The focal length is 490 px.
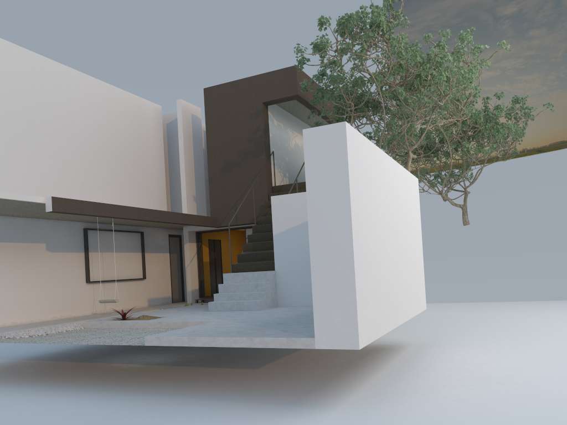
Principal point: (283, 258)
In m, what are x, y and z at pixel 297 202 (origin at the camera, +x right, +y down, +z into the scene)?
(0.27, -1.12, 9.69)

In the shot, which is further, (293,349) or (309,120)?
(309,120)

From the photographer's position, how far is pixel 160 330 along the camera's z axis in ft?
25.6

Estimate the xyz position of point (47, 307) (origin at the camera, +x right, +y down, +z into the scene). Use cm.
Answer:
(-506, 106, 1047)

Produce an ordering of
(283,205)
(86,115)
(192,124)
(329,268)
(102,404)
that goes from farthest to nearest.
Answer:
(192,124)
(86,115)
(283,205)
(102,404)
(329,268)

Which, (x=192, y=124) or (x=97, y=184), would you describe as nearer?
(x=97, y=184)

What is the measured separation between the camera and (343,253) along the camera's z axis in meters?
5.07

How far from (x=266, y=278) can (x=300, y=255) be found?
0.83 m

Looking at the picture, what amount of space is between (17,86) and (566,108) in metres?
18.6

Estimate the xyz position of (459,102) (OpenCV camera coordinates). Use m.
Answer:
(4.28, -3.79, 11.87)

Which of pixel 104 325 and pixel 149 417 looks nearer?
pixel 149 417

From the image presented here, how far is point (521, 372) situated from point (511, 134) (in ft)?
32.9

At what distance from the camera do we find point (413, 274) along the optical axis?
7.92 metres

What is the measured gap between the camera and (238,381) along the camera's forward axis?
22.2ft

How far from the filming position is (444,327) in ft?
35.9

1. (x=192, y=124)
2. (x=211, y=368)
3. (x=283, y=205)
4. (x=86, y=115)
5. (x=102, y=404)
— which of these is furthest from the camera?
(x=192, y=124)

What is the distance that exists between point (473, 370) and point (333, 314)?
2.66 m

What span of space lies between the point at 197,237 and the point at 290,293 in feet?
17.3

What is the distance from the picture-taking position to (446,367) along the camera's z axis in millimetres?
6843

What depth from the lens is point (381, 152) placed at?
6.42 meters

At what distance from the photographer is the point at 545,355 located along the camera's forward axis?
7.27 m

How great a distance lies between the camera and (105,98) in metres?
12.4

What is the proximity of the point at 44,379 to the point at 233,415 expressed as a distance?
4054mm
